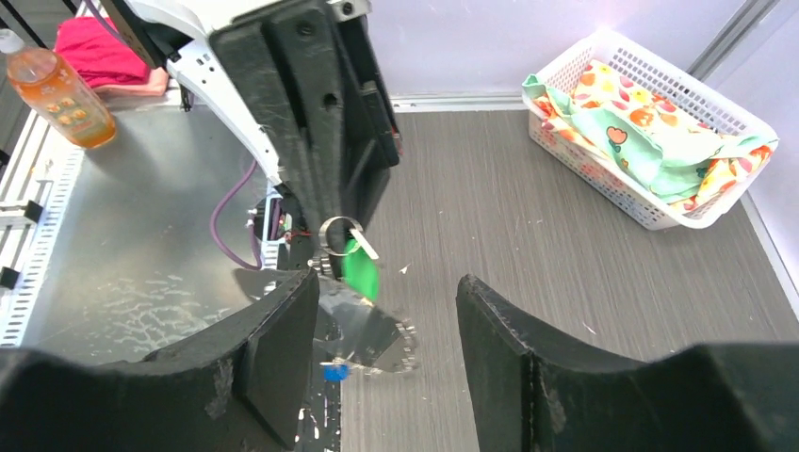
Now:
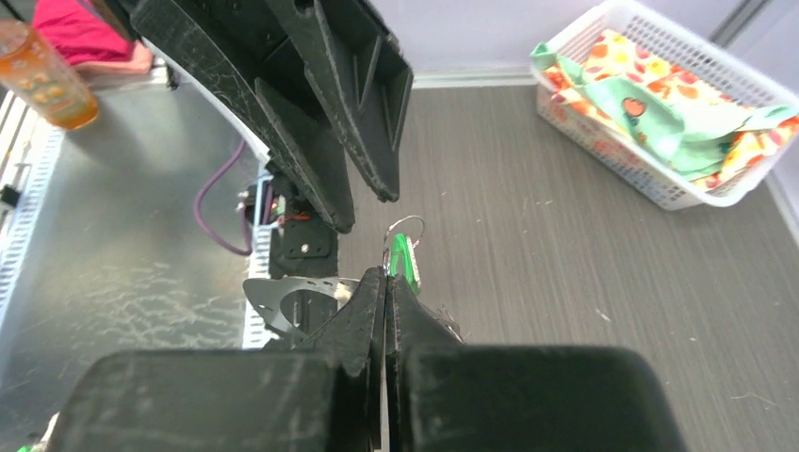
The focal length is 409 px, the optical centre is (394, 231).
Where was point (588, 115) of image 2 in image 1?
[575, 142]
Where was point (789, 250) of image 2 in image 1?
[762, 268]
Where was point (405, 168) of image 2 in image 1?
[405, 187]
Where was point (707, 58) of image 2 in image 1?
[685, 89]
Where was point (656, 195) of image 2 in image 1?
[639, 215]
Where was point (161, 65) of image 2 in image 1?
[175, 87]
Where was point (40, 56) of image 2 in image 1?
[67, 82]
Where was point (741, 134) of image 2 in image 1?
[715, 161]
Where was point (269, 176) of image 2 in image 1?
[278, 195]
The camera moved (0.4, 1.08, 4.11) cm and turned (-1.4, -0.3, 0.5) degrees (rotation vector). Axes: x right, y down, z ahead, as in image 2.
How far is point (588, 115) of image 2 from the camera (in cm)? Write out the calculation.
In image 1: (575, 142)
Lens distortion: small
With the camera's turn undone = (575, 142) rotated by (1.4, 0.3, -0.5) degrees = (578, 130)
Parallax in y = 130 - 115 = 15 px
Pixels from centre = 130 - 231 = -101 px
Depth = (focal length * move down - pixels from centre * move ahead) / parallax = (409 * 1.08 - (-101) * 4.11) / 15 = (441.72 - (-415.11)) / 15 = 856.83 / 15 = 57.1 cm
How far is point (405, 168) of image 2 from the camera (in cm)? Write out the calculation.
In image 1: (405, 187)
Lens distortion: small
With the camera's turn undone = (405, 187) rotated by (1.4, 0.3, -0.5) degrees = (407, 177)
Parallax in y = 177 - 168 = 9 px, too small to triangulate
Depth ~ 67.1 cm
